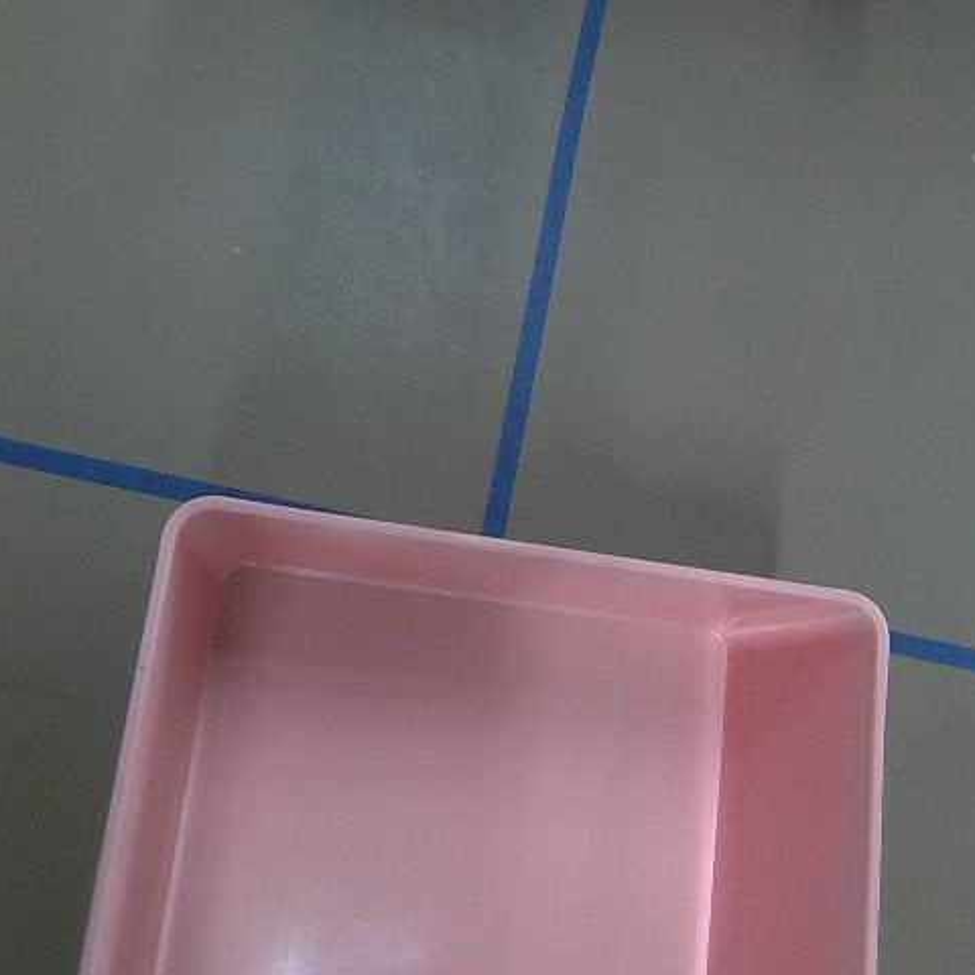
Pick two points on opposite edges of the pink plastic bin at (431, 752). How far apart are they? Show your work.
Real size ≈ 24.6 cm
Opposite edges: (125, 736), (880, 763)
Apparent size = √((880 - 125)² + (763 - 736)²) = 755 px
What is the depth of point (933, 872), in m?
0.418
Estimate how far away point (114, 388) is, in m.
0.399
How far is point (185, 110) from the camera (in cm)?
42.5
